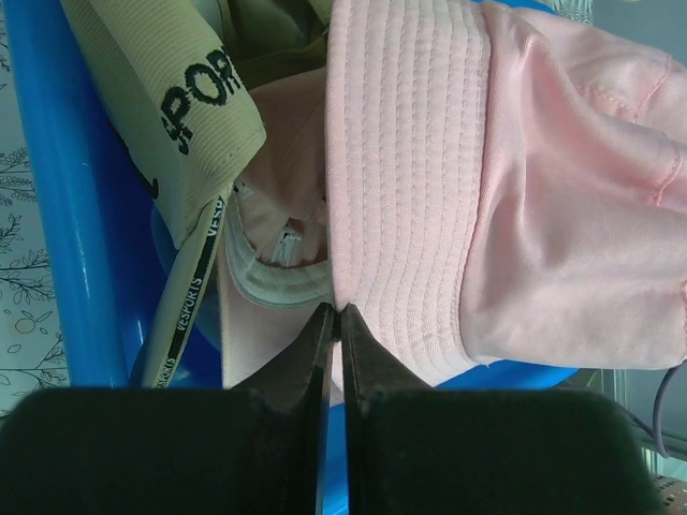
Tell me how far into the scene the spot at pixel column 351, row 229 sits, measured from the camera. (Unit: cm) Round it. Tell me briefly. Looks like 15 cm.
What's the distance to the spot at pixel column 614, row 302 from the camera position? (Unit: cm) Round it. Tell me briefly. Roughly 20 cm.
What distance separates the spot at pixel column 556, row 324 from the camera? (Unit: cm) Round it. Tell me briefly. Roughly 20 cm from the viewpoint.
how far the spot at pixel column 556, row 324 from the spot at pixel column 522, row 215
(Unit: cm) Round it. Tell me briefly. Roughly 6 cm.
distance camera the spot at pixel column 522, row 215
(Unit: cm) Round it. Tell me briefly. Maybe 18 cm.
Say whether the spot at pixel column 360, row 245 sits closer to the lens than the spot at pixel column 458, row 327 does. Yes
